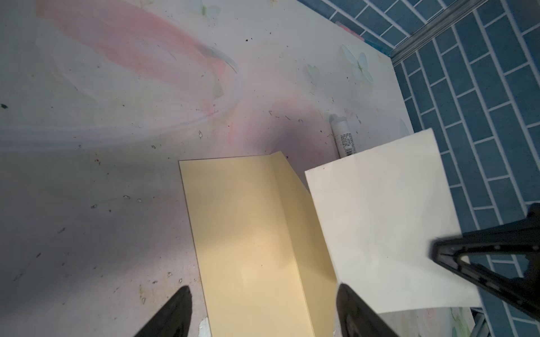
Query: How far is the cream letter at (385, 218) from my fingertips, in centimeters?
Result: 12.2 centimeters
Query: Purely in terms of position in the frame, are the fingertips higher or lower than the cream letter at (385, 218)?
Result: Lower
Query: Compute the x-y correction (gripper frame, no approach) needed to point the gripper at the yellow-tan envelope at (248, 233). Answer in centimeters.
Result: 1.4 centimeters left, then 5.2 centimeters down
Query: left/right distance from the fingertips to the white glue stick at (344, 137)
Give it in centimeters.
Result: 14.0 centimeters right
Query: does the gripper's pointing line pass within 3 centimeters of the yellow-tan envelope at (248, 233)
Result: No
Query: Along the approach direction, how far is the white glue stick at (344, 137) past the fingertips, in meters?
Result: 0.249 meters
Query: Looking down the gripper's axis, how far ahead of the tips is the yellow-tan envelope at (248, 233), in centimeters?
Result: 10.3 centimeters
